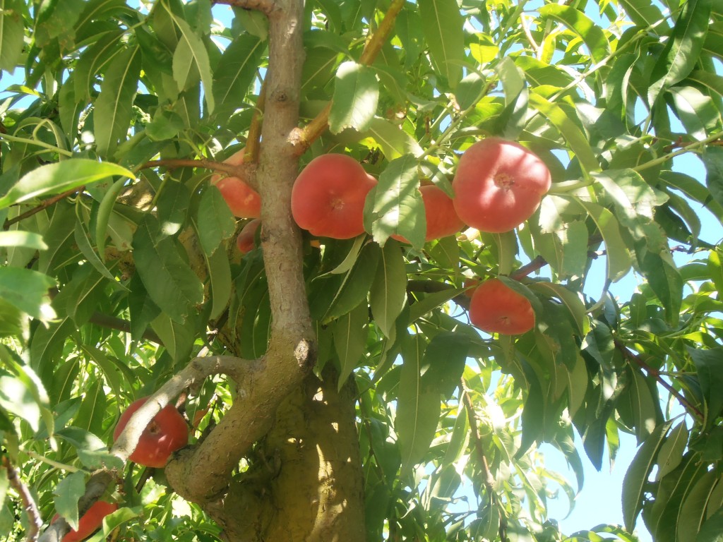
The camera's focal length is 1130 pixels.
(1) the green leaf at 414,405 how wide
Report lengths in centimeters. Roughly is fine.
Solution: About 4cm
(2) Compute the norm of the vector from the reddish branch at 657,378 to the ripe peach at 499,185. Report lengths in centimeters. Roughly is fine.
Solution: About 33cm
(3) Does the ripe peach at 499,185 surpass 4cm in width? Answer yes or no.
Solution: Yes
(4) Out of the ripe peach at 499,185 and the reddish branch at 657,378, which one is the farther away?
Solution: The reddish branch
